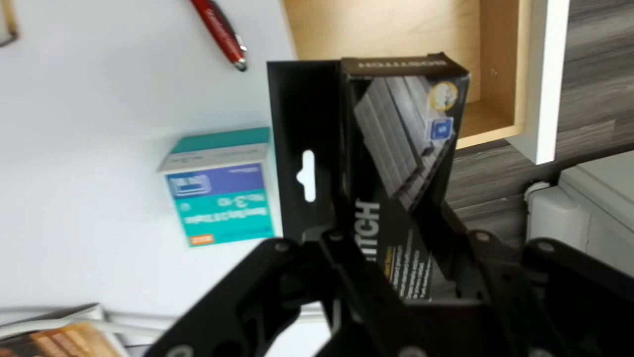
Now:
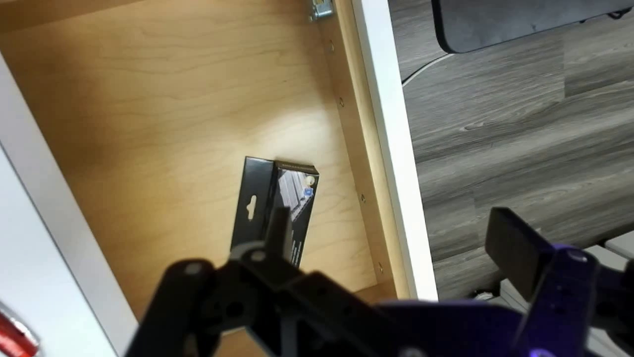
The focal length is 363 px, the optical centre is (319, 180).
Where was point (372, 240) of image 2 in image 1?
[489, 43]
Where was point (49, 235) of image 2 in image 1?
out of view
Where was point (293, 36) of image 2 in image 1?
out of view
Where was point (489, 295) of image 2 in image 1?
[546, 184]
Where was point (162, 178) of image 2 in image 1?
out of view
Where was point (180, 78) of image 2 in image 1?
out of view
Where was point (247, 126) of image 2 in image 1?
out of view
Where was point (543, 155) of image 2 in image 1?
out of view
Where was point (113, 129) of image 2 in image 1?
out of view
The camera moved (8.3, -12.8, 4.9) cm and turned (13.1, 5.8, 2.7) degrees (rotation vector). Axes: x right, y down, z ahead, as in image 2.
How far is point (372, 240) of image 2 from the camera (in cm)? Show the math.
Match in image 1: (489, 43)
Lens distortion: small
With the camera's turn undone = (489, 43) rotated by (-13.1, -5.8, -2.7) degrees = (434, 129)
Parallax in y = 129 − 240 = -111 px
Pixels from centre = 129 − 180 = -51 px
Depth = (focal length × move down − pixels from centre × move ahead) / parallax = (363 × (-12.8) − (-51) × 4.9) / (-111) = (-4646.4 − (-249.9)) / (-111) = -4396.5 / (-111) = 39.6 cm
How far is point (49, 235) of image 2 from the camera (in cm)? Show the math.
Match in image 1: out of view, so can't triangulate
Depth by eye ≈ 20.6 cm
